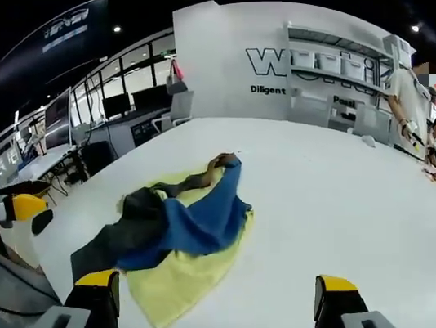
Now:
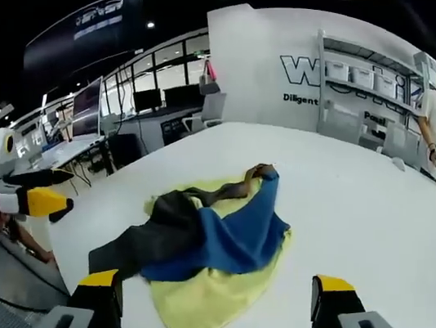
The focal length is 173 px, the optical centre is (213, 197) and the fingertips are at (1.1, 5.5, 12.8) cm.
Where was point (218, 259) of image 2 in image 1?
[184, 244]
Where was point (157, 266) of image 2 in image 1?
[130, 257]
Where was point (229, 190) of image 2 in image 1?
[192, 181]
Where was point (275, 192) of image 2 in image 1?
[237, 178]
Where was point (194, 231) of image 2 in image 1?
[161, 221]
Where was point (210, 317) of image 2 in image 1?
[181, 298]
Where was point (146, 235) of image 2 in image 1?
[119, 231]
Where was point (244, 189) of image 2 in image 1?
[207, 178]
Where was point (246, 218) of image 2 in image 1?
[210, 204]
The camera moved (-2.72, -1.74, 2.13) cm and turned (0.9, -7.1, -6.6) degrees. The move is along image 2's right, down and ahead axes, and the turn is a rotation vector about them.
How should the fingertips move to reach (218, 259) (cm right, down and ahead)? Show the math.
Match in image 1: (184, 244)
Lens distortion: too large to triangulate
Depth ≈ 21.1 cm
Right of the camera ≈ 0.7 cm
Down from the camera ≈ 7.9 cm
Offset = (right, down, depth) - fingertips = (0.7, 7.9, 21.1) - (1.1, 5.5, 12.8) = (-0.4, 2.4, 8.3) cm
Between the fingers? no
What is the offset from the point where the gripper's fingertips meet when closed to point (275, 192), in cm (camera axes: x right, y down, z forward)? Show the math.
Match in image 1: (237, 178)
Lens distortion: too large to triangulate
Depth ≈ 35.7 cm
Right of the camera ≈ 13.5 cm
Down from the camera ≈ -1.1 cm
Offset = (right, down, depth) - fingertips = (13.5, -1.1, 35.7) - (1.1, 5.5, 12.8) = (12.4, -6.6, 22.9) cm
Between the fingers? no
